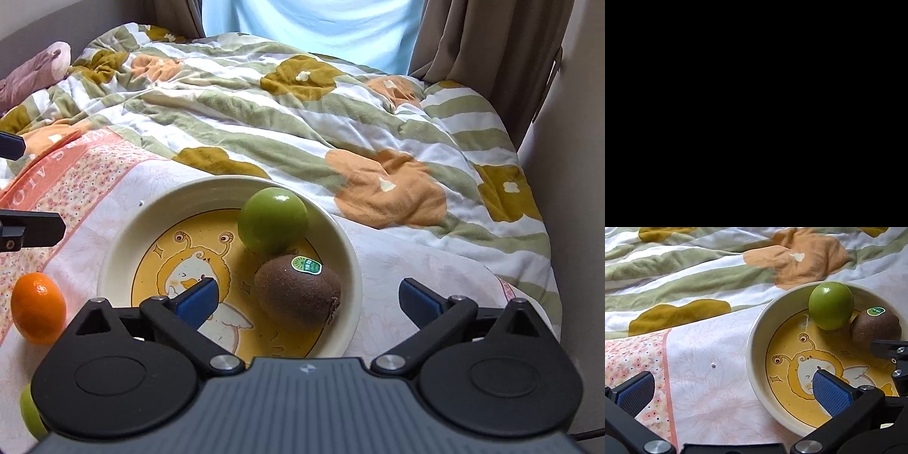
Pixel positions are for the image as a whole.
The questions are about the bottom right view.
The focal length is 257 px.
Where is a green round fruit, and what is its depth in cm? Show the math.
Location: (831, 304)
Edge pixels: (829, 281), (833, 330)
Size in the image = √((833 - 829)² + (330 - 281)²) = 49 px
Physical size ≈ 5.5 cm
Depth = focal length × physical size / size in the image = 257 × 5.5 / 49 = 28.8 cm
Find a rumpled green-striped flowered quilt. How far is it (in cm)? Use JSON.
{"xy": [668, 240], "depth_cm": 78.9}
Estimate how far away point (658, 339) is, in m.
0.345
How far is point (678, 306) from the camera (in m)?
0.619
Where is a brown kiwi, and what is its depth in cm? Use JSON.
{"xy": [876, 330], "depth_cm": 24.4}
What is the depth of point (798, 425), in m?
0.212
